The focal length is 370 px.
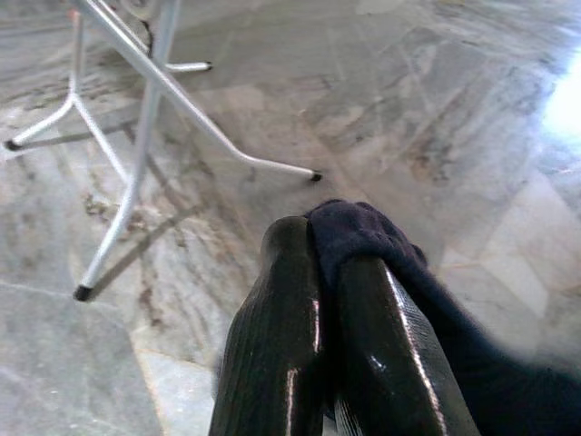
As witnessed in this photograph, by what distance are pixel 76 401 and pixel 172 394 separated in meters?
0.16

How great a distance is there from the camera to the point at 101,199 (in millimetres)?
881

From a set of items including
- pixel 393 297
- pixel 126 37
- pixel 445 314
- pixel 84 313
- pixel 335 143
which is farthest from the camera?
pixel 335 143

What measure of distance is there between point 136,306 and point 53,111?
0.66m

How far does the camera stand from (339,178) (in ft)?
3.11

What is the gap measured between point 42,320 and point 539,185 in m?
1.23

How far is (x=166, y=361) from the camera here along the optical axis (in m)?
0.69

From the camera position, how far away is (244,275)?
0.80 meters

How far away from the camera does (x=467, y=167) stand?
1.01 meters

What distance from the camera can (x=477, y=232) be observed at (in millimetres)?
898

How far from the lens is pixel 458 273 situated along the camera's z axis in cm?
83.9

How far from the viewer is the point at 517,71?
1289 mm

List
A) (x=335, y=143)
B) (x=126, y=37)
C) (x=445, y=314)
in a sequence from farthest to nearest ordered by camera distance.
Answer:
(x=335, y=143) → (x=126, y=37) → (x=445, y=314)

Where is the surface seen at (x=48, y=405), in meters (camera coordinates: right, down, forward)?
(-0.437, 0.323, 0.640)

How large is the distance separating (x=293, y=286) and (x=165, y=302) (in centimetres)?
75.6

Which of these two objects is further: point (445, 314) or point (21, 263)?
point (21, 263)

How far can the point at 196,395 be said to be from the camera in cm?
66.4

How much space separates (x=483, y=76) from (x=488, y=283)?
0.79m

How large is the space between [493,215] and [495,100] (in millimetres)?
478

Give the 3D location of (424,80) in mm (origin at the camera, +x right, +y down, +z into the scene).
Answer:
(418, -462, 1212)

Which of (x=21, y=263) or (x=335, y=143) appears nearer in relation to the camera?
(x=21, y=263)

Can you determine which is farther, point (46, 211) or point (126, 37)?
point (46, 211)

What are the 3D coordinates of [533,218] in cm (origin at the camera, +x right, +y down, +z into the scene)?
(59.9, -0.5, 93.7)
